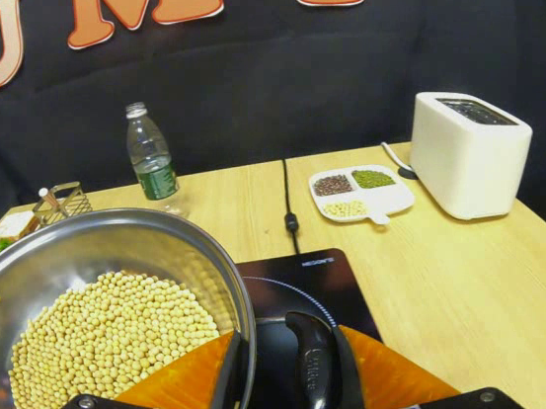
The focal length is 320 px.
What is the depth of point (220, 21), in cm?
54.3
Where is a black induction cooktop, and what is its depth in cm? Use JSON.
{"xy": [316, 283], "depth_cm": 29.4}
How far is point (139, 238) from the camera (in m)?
0.235
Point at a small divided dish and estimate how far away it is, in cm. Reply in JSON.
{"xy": [386, 199], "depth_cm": 45.5}
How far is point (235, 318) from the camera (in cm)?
15.6
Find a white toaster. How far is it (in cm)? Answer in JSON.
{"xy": [470, 139], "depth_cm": 32.7}
